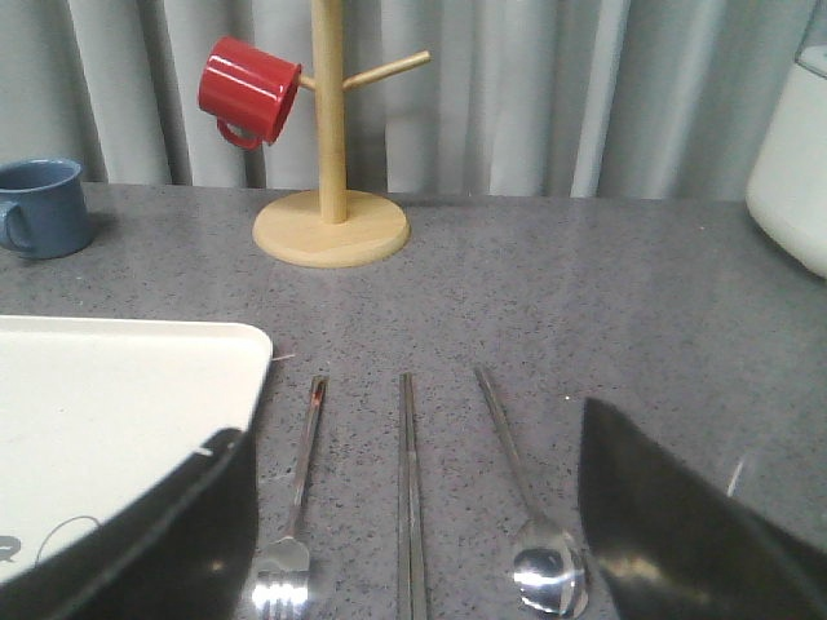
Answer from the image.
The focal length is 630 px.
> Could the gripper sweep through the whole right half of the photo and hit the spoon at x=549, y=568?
yes
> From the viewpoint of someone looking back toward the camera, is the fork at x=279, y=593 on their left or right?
right
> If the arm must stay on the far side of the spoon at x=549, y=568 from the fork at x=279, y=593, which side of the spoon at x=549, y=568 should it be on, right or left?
right
